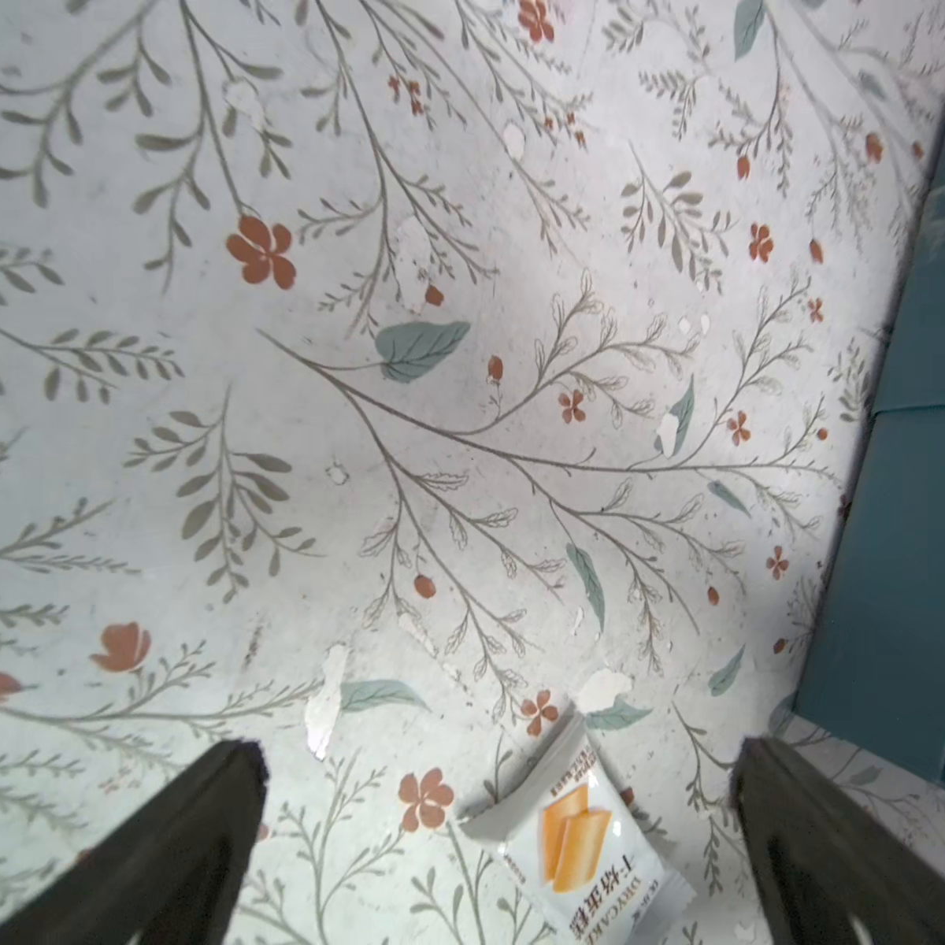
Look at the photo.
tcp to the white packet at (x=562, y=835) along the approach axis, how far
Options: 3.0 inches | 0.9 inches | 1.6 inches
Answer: 1.6 inches
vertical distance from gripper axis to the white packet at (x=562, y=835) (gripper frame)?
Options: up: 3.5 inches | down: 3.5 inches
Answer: down: 3.5 inches
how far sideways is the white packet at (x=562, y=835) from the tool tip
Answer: right: 0.6 inches
